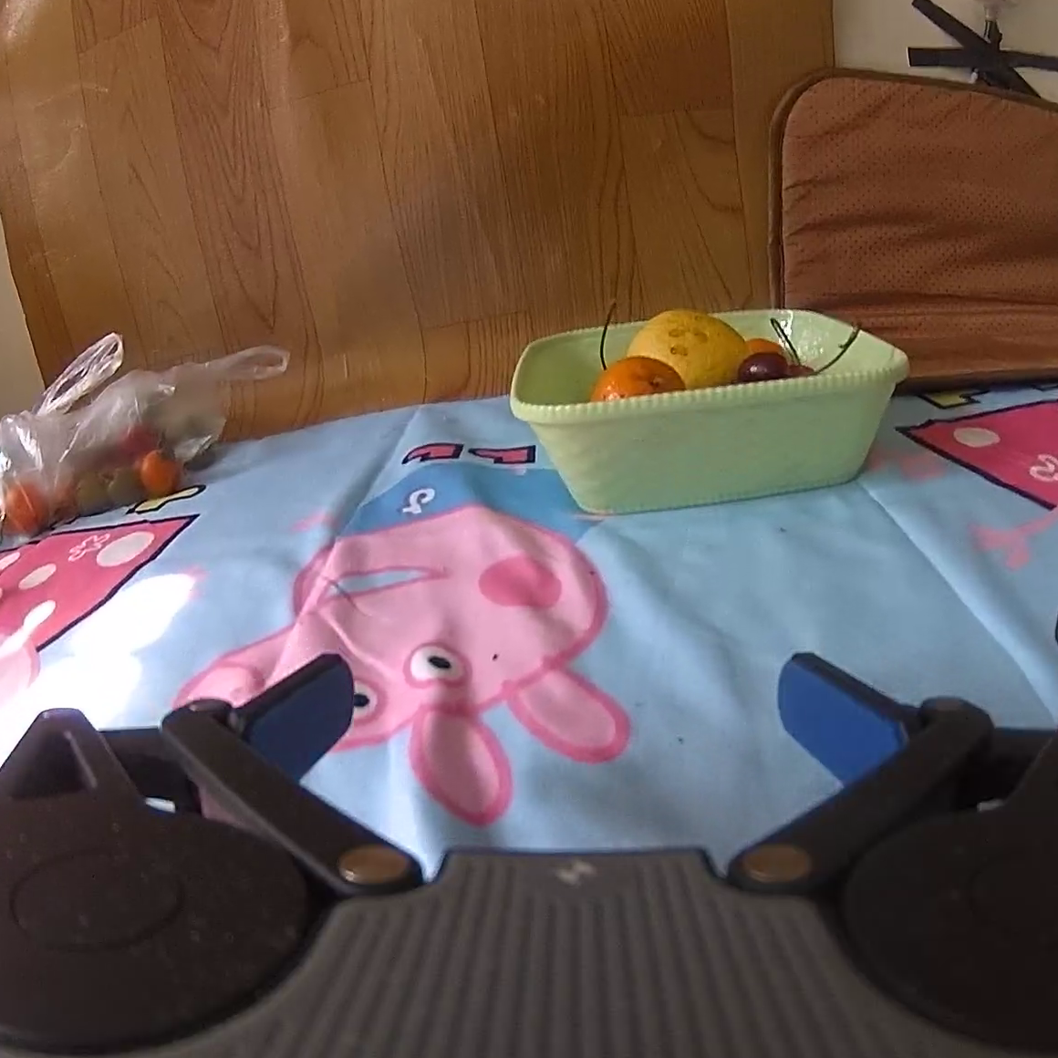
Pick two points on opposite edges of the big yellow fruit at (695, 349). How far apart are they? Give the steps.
Physical size ~ 5.1 cm
Opposite edges: (647, 322), (736, 372)
Size in the image = sqrt((736 - 647)**2 + (372 - 322)**2) = 102 px
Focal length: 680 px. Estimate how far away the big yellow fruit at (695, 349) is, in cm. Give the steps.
Distance from the camera = focal length * physical size / size in the image = 680 * 5.1 / 102 = 34.0 cm
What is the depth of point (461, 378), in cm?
52.5
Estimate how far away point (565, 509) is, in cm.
29.9
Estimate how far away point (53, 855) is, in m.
0.046
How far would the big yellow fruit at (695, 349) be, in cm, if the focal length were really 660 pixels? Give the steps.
Distance from the camera = focal length * physical size / size in the image = 660 * 5.1 / 102 = 33.0 cm
